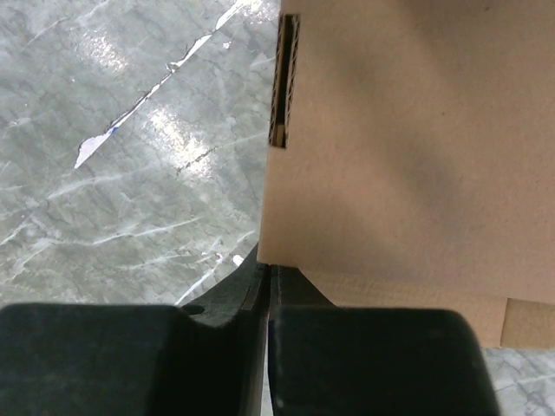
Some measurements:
paper box (x, y): column 408, row 146
